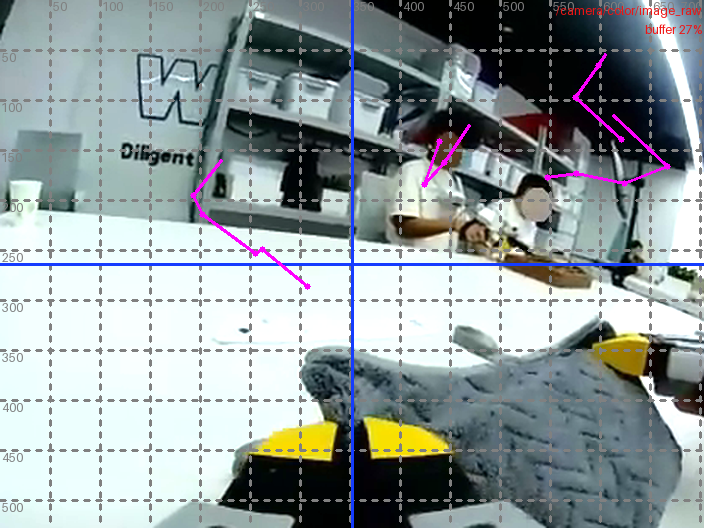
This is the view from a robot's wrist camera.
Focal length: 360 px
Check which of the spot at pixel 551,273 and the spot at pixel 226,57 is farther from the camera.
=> The spot at pixel 226,57.
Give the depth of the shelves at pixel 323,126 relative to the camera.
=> Around 2.02 m.
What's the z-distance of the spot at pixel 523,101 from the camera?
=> Around 3.86 m.
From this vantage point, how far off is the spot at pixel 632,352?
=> Around 0.19 m.
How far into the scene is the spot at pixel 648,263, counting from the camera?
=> Around 3.94 m.
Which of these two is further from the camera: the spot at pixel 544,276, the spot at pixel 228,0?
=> The spot at pixel 228,0.
